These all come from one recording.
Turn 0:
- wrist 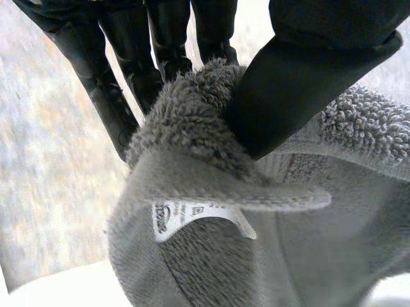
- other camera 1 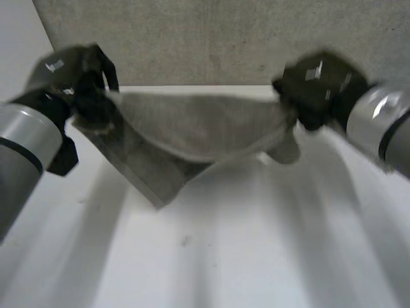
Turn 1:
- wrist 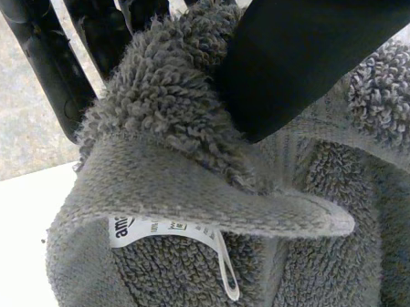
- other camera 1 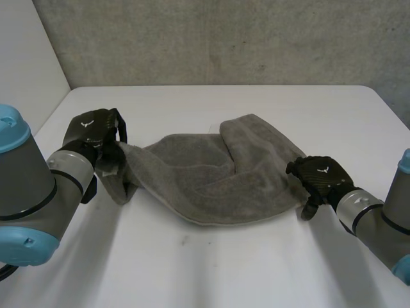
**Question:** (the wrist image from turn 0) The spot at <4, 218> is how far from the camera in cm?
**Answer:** 61.6

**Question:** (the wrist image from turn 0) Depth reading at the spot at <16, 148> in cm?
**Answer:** 61.3

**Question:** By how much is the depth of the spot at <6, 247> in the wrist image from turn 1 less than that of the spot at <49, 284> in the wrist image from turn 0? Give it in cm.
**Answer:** 17.6

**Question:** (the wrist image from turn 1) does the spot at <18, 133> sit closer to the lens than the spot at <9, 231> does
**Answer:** no

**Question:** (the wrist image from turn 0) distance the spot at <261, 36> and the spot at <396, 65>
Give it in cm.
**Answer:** 52.4

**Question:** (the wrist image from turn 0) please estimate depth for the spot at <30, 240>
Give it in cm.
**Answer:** 63.4

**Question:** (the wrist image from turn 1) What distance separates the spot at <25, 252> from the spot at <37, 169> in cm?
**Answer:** 25.5

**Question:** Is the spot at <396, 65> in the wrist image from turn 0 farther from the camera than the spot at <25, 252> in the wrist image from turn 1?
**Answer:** yes

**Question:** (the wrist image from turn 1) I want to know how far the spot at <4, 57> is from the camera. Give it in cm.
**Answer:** 57.9

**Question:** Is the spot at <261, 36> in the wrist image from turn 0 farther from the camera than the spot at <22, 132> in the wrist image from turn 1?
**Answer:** yes

